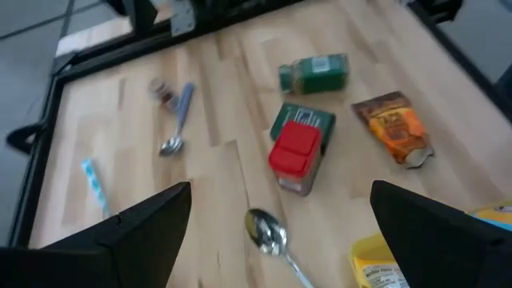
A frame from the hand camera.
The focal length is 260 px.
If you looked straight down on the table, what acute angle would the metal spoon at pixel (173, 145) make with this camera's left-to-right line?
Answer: 81 degrees
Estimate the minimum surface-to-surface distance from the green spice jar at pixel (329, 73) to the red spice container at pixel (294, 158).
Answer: 10.8 cm
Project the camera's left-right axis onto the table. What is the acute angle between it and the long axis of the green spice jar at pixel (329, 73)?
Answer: 1 degree
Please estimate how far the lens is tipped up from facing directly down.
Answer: 31 degrees
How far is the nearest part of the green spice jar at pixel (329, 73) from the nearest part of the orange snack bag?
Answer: 3.1 cm
